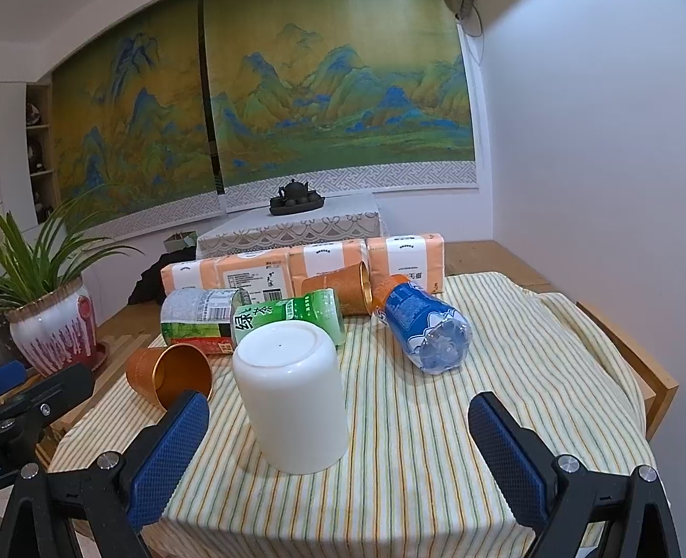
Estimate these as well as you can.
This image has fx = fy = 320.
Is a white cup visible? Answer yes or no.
yes
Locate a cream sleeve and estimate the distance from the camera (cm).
I can't tell, because I don't see any cream sleeve.
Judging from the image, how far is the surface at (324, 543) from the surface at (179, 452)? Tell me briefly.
Best guess: 14.4 cm.
